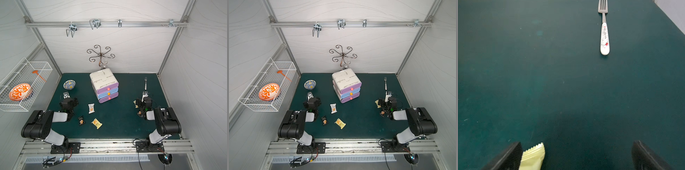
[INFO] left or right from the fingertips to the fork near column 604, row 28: Right
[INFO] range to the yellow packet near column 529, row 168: 4.6 in
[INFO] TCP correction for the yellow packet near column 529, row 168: Left by 1.8 in; down by 1.4 in
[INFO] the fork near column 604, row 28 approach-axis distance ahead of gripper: 8.7 in
